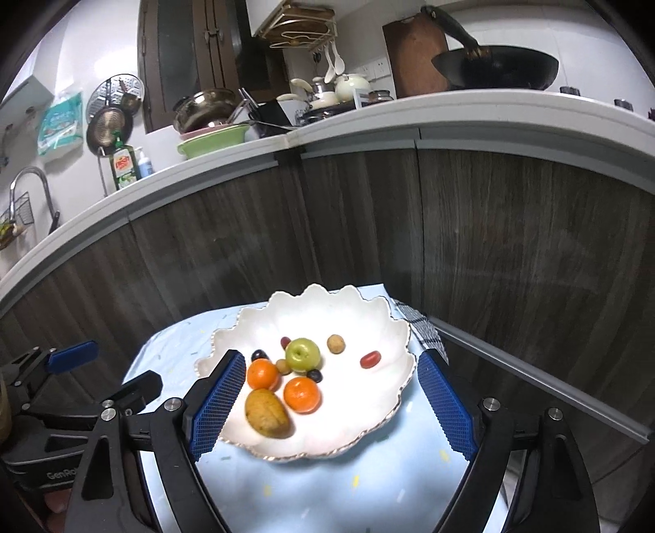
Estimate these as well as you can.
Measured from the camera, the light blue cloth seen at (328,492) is 19.3 cm away.
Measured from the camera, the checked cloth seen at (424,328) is 38.2 cm away.
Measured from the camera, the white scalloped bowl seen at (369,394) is 28.8 cm away.
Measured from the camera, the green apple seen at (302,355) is 32.1 cm away.
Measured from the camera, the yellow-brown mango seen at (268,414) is 25.2 cm away.
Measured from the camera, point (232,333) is 36.9 cm away.
